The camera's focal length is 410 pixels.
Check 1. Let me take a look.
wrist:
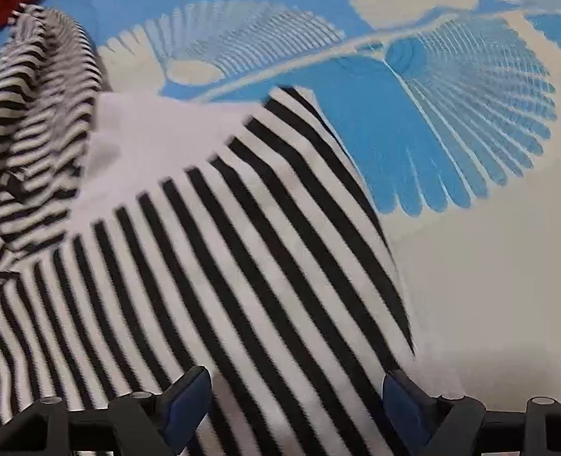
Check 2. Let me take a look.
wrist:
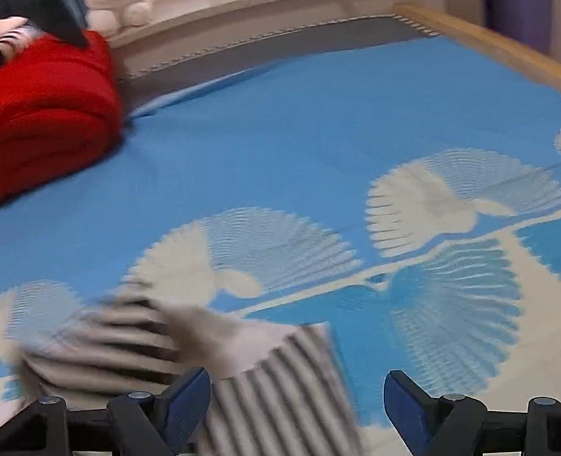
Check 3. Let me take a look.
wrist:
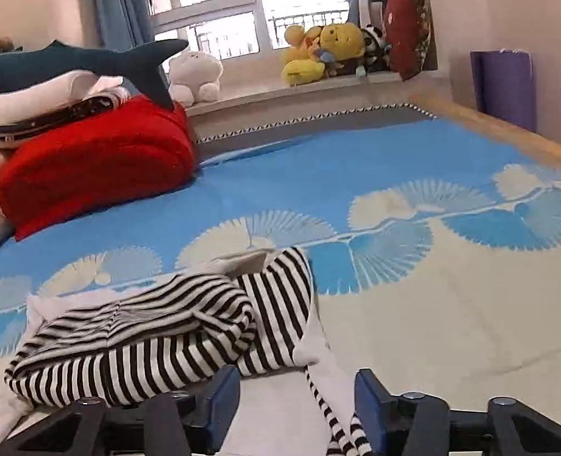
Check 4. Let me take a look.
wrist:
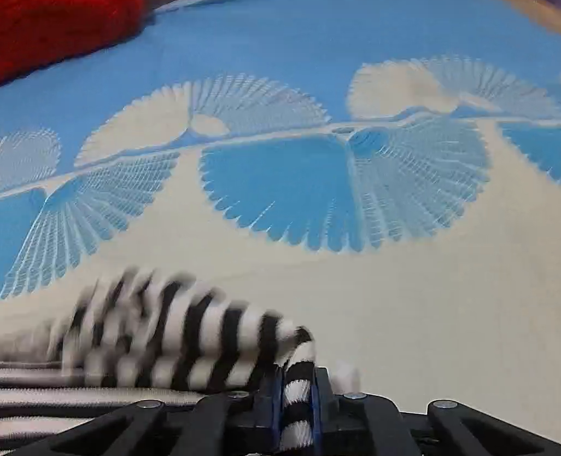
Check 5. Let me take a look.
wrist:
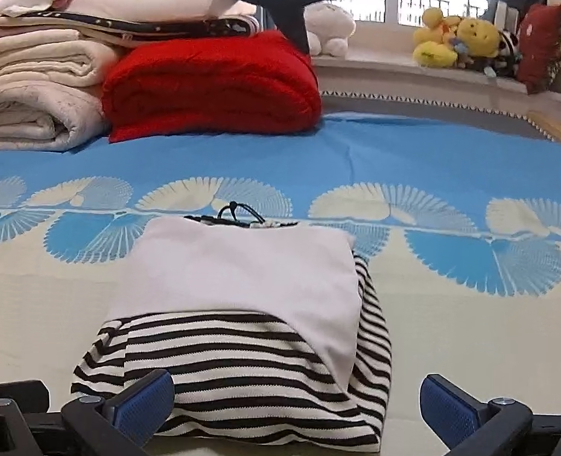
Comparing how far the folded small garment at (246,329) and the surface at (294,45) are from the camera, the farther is the surface at (294,45).
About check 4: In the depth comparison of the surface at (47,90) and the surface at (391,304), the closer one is the surface at (391,304).
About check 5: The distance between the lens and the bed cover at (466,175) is 806 millimeters.
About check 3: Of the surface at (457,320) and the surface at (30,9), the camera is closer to the surface at (457,320).
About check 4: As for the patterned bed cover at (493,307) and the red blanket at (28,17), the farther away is the red blanket.
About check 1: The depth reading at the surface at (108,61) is 347 millimeters.
